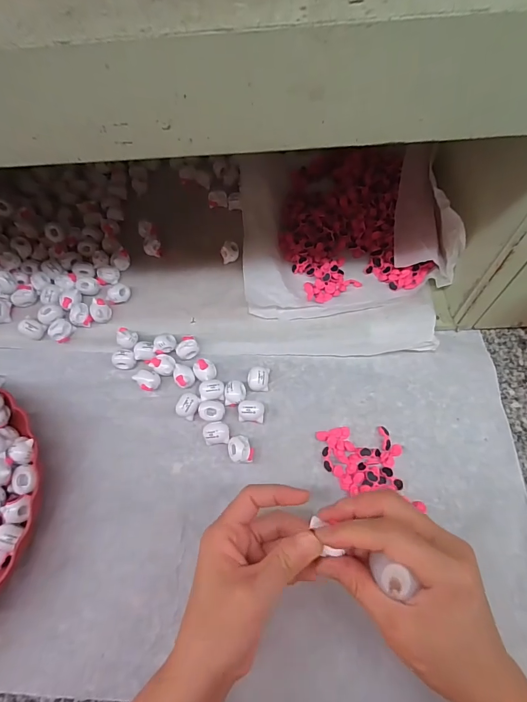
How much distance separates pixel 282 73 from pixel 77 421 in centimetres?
35.3

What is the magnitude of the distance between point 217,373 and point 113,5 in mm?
299

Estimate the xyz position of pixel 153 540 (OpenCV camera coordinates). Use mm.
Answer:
(-97, 167, 326)

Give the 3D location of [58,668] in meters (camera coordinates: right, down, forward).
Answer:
(-0.163, 0.252, 0.294)

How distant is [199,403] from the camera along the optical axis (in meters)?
0.375

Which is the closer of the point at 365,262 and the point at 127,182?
the point at 365,262

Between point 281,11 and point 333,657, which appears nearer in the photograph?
point 281,11

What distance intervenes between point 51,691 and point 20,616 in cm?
6.2

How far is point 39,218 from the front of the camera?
0.480 meters

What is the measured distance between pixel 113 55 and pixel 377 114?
13.6cm

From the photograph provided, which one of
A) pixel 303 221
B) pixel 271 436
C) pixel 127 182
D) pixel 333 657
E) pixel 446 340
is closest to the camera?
pixel 333 657

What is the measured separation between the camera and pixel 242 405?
372 millimetres

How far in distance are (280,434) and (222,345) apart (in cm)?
11.8

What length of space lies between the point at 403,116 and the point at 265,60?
0.080m

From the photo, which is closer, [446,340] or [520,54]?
[520,54]

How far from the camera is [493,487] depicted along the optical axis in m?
0.335

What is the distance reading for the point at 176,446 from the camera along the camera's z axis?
14.49 inches

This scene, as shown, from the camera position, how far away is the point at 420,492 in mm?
338

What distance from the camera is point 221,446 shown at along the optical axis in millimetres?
369

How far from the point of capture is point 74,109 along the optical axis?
196 mm

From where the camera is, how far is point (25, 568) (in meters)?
0.325

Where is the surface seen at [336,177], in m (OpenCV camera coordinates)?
(0.099, -0.235, 0.502)

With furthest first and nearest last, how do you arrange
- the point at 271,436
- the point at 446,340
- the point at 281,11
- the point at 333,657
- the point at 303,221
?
the point at 303,221, the point at 446,340, the point at 271,436, the point at 333,657, the point at 281,11
